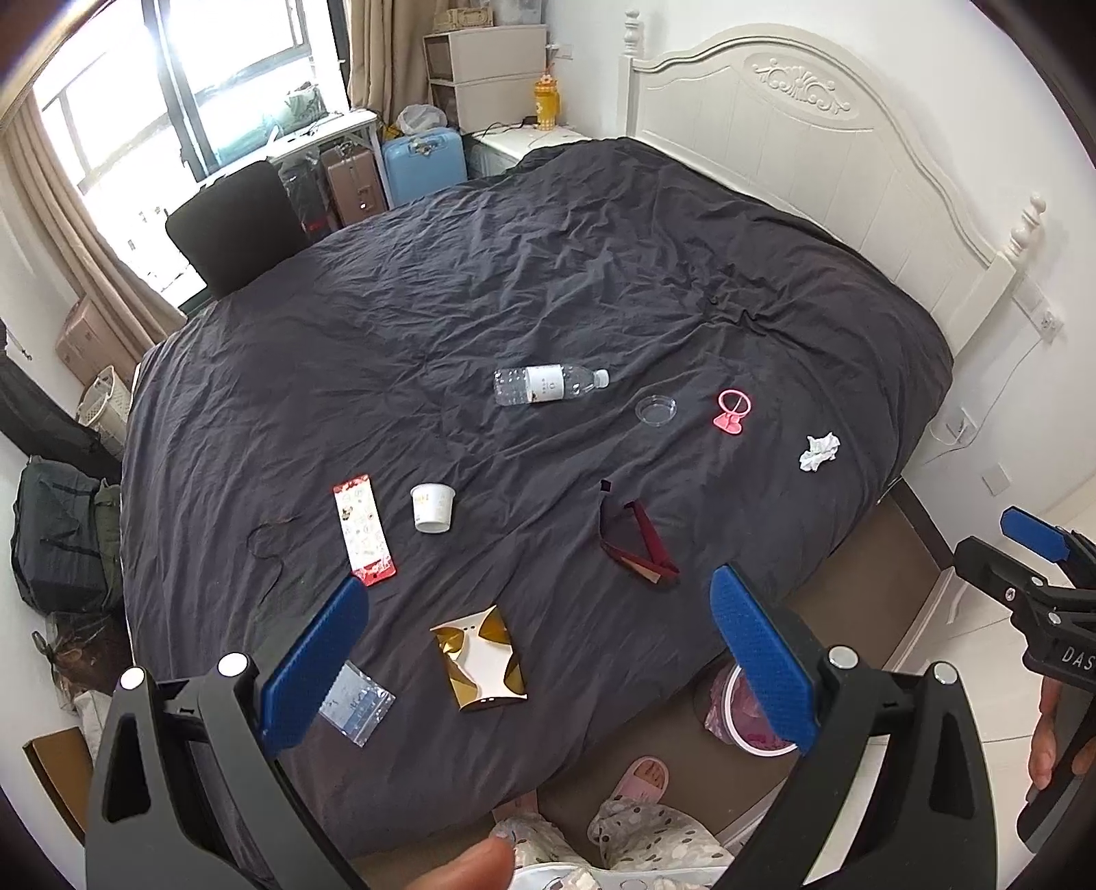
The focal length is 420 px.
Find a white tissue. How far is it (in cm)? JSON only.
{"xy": [823, 449], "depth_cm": 68.8}
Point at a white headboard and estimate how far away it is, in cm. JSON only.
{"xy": [778, 146], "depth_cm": 86.4}
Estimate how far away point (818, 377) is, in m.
0.757
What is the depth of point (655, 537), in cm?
58.6
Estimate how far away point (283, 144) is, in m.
1.285
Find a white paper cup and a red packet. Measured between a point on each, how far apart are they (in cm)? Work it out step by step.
White paper cup: at (431, 498), depth ≈ 62.0 cm
Red packet: at (367, 548), depth ≈ 64.0 cm
Gap across the image ≈ 14.9 cm
Depth gap = 64.0 - 62.0 = 2.0 cm
Distance = sqrt(gap across the image^2 + depth gap^2) = sqrt(14.9^2 + 2.0^2) = 15.0 cm
